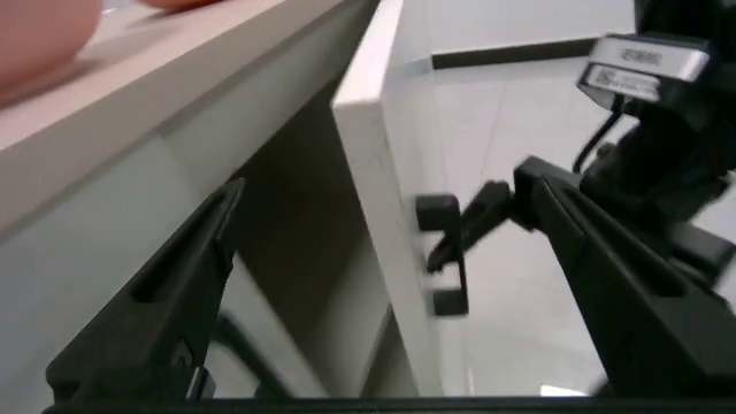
Between pixel (552, 220) and pixel (178, 267), the more distant from the lens is pixel (552, 220).
In camera coordinates, pixel (507, 351) has a depth of 31.5 inches.
Looking through the camera, pixel (161, 293) is about 3.2 inches away.
The picture puts pixel (234, 220) at a depth of 4.3 inches.
Pixel (501, 363) sits 30.9 inches from the camera.
The actual distance between pixel (507, 351) and pixel (234, 220) is close to 32.5 inches.
The direct distance between pixel (552, 220) and pixel (510, 320) works out to 31.8 inches.
Pixel (510, 320) appears at a camera distance of 32.9 inches.
